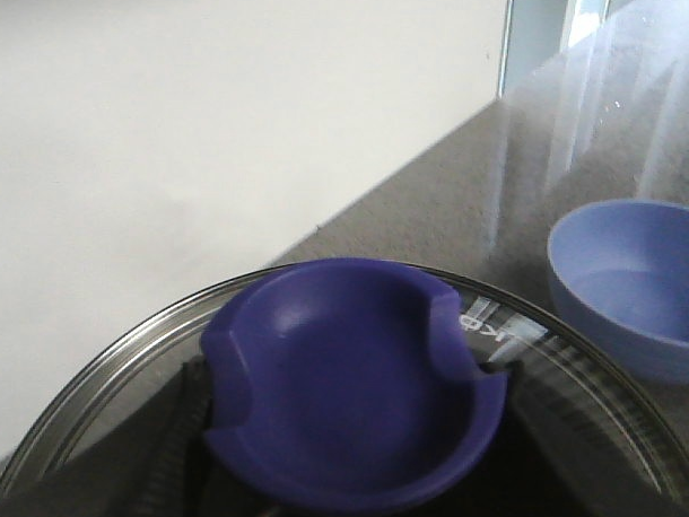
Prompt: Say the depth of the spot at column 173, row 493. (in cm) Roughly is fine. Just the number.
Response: 9

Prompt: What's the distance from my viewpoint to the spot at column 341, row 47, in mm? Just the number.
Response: 463

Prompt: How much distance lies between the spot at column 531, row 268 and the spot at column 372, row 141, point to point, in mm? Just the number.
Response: 197

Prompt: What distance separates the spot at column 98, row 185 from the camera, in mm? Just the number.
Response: 341

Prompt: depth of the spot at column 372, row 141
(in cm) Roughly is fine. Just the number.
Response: 55

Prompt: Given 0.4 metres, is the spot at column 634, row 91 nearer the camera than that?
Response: No

